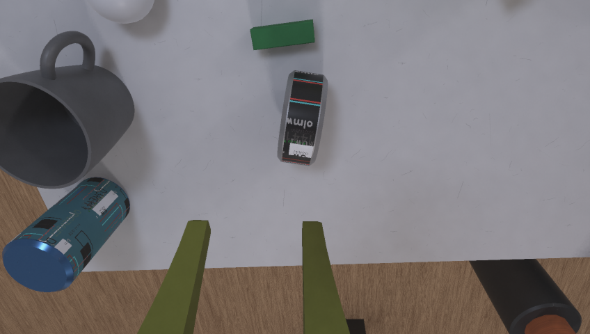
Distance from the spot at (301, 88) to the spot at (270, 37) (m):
0.064 metres
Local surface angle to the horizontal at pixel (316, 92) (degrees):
53°
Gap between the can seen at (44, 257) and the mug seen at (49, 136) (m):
0.044 metres
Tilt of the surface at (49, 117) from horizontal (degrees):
83°
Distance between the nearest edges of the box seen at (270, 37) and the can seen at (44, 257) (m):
0.237 metres
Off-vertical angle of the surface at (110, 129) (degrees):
5°
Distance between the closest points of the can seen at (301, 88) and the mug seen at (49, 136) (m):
0.153 metres
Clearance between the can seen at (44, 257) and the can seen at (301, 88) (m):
0.206 metres
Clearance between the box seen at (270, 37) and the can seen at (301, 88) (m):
0.022 metres
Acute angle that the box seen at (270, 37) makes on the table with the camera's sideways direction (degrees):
7°
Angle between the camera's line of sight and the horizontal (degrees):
62°
